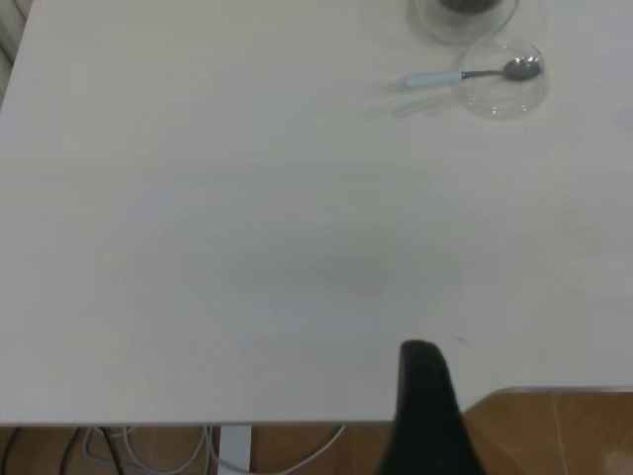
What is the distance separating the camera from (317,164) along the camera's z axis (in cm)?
53.6

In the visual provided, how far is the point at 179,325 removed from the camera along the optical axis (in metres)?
0.47

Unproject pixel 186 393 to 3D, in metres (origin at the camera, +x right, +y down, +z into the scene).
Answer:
(-0.101, 0.110, 0.448)

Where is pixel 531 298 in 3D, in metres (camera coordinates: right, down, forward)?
(0.163, 0.042, 0.476)

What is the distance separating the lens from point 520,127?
549mm

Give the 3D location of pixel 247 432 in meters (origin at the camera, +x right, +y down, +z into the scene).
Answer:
(-0.140, 0.350, 1.130)

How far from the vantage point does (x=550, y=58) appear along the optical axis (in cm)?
58.0

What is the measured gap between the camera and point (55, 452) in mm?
1167

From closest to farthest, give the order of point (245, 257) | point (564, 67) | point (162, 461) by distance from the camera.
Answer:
point (245, 257) < point (564, 67) < point (162, 461)

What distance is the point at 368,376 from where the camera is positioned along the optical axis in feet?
1.48

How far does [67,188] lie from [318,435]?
74.9 centimetres

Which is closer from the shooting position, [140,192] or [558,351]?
[558,351]

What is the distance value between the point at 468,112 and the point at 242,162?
211 millimetres

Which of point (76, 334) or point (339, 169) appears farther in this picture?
point (339, 169)

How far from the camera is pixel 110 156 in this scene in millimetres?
542

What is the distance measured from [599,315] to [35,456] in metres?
1.09

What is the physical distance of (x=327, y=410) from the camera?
1.446 ft

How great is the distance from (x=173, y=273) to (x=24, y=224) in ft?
0.45

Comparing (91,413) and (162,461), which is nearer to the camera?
(91,413)

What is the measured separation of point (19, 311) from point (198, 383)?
156 mm

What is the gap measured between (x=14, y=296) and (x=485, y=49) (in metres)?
0.47

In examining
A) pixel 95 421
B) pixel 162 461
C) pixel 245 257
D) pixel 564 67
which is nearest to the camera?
pixel 95 421

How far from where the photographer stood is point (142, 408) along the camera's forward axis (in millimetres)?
445
